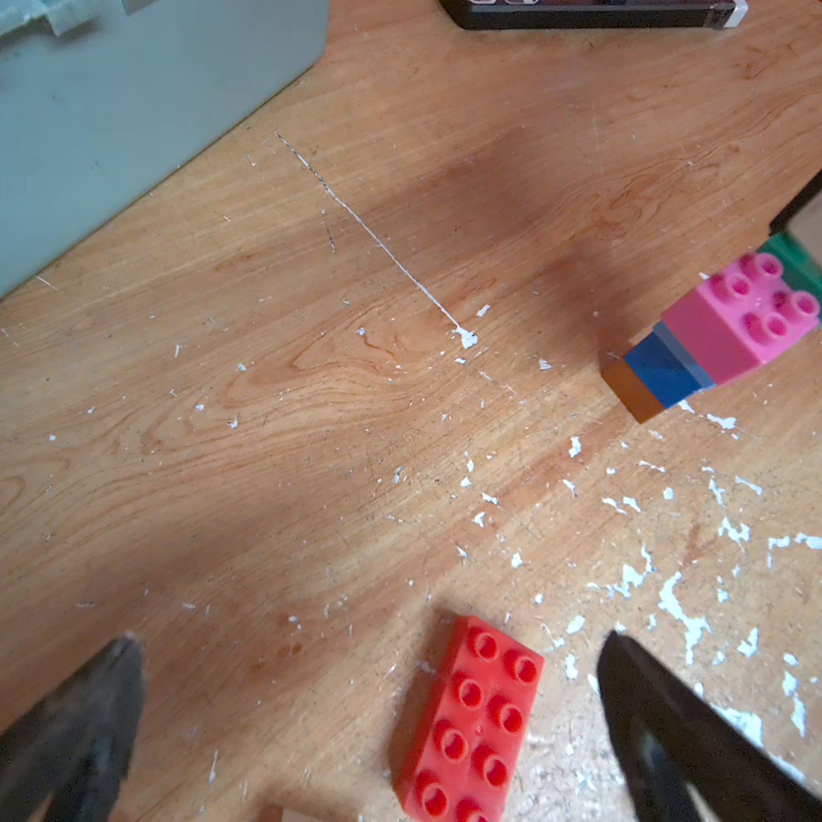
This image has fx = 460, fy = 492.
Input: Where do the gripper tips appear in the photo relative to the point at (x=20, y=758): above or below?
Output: above
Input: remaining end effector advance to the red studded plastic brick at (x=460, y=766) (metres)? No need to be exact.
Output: about 0.03m
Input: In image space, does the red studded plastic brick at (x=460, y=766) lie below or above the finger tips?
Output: below
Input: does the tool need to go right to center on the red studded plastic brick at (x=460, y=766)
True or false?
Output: true
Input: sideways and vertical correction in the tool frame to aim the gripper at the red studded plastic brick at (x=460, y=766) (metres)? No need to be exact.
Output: 0.03m right / 0.09m down
